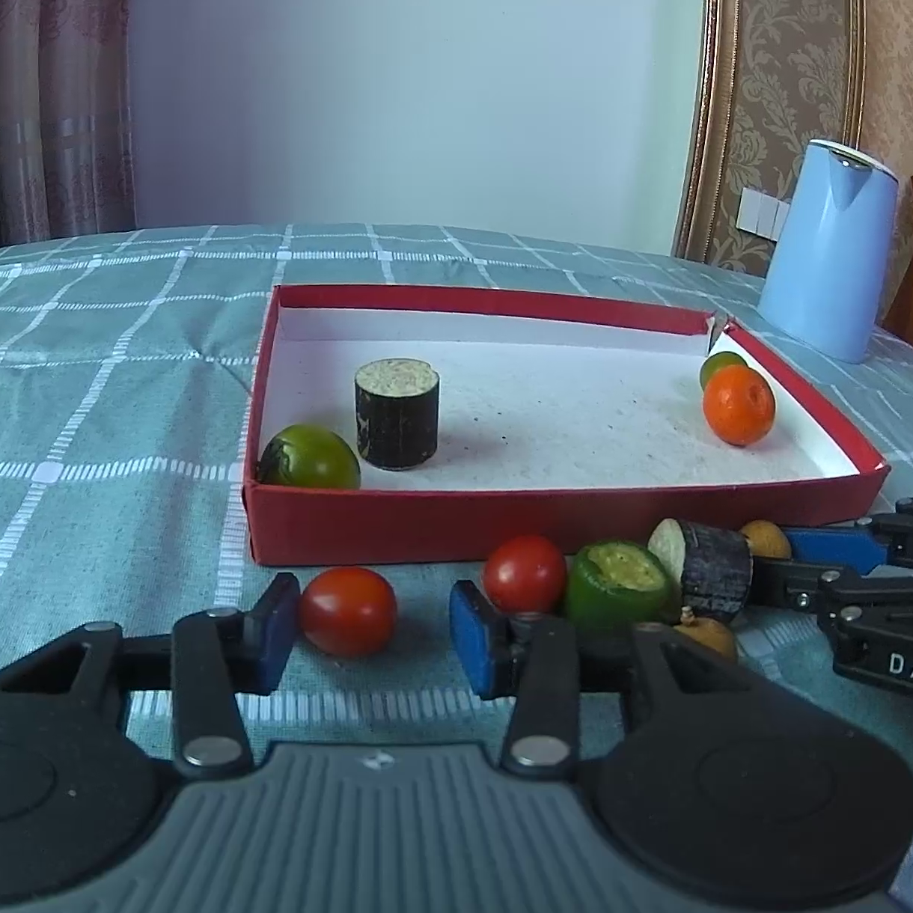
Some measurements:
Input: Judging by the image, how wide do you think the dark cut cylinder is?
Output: 3.3 cm
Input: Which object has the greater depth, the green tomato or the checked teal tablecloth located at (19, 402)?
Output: the checked teal tablecloth
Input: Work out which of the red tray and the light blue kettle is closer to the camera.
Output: the red tray
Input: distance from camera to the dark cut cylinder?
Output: 21.1 cm
